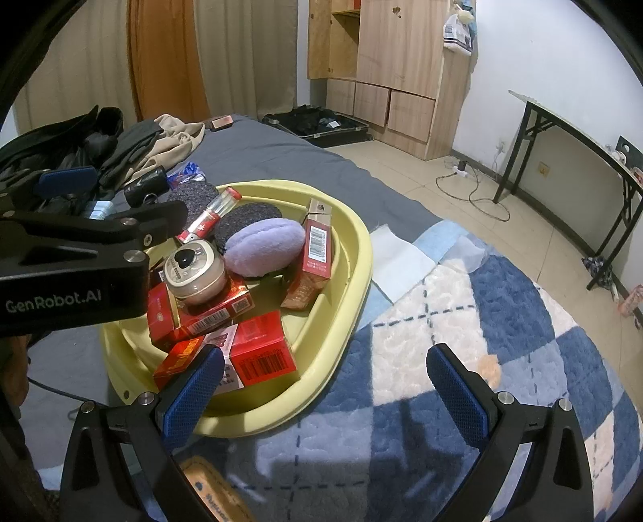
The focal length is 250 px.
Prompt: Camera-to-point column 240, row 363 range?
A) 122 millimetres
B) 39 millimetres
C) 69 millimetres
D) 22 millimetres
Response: A

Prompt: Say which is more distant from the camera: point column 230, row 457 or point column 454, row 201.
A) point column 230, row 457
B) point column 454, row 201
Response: B

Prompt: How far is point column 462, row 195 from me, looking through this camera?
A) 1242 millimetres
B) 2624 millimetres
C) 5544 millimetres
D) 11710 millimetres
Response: A

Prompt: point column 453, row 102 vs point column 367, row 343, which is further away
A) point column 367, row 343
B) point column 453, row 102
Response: B

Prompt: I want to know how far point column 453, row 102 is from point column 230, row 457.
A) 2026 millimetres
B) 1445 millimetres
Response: A

